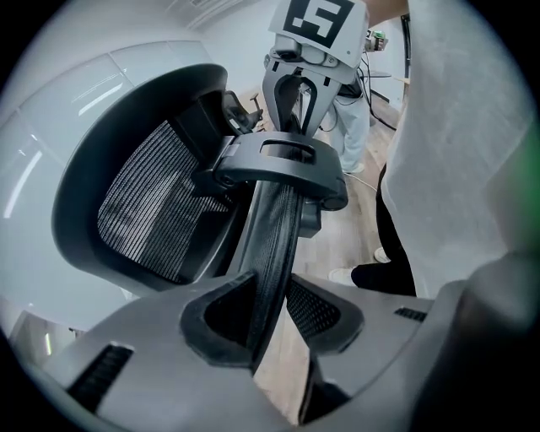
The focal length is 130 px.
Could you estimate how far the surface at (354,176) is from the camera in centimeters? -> 100.5 cm
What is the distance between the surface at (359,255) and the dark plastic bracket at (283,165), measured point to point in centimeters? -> 89.4 cm
